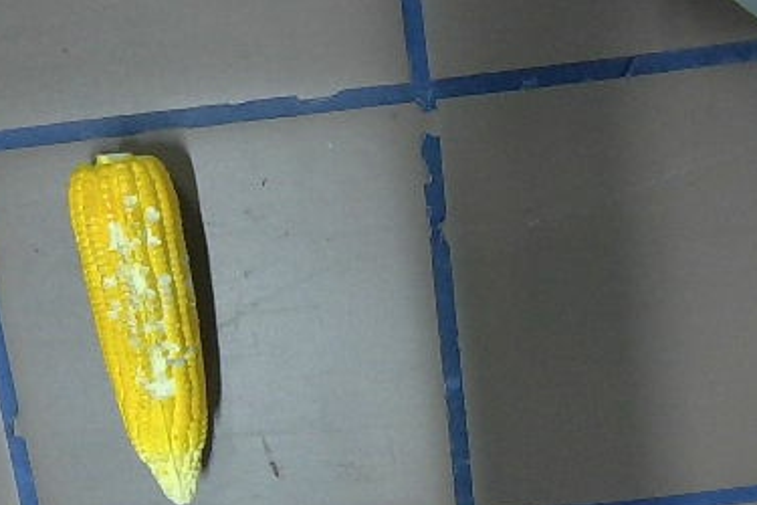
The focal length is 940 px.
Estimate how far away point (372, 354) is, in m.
0.50
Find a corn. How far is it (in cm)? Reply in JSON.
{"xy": [126, 219], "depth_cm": 43.2}
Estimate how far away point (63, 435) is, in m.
0.51
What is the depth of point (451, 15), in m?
0.45
